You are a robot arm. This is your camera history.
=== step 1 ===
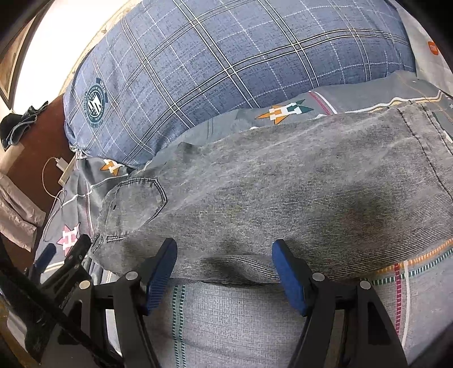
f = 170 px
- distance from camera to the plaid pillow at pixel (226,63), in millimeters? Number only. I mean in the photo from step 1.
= 285
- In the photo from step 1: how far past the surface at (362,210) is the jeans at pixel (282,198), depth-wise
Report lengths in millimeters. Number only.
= 40
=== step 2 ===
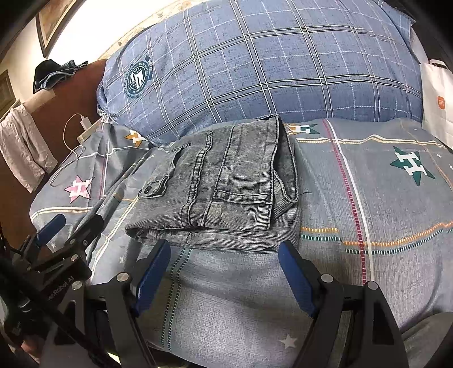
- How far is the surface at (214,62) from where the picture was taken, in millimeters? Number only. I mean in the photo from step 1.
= 289
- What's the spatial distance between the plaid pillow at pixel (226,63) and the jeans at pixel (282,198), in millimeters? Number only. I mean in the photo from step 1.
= 315
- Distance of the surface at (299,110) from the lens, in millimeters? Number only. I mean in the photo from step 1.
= 244
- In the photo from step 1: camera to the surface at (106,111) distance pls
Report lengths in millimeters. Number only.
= 391
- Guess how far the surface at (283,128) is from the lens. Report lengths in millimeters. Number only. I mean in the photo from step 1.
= 207
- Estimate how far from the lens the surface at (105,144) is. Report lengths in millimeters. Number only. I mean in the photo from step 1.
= 456
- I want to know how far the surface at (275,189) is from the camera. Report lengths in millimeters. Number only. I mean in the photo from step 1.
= 153
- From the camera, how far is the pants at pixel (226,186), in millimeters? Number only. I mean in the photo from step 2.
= 202
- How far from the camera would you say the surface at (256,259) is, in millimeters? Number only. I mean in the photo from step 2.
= 176
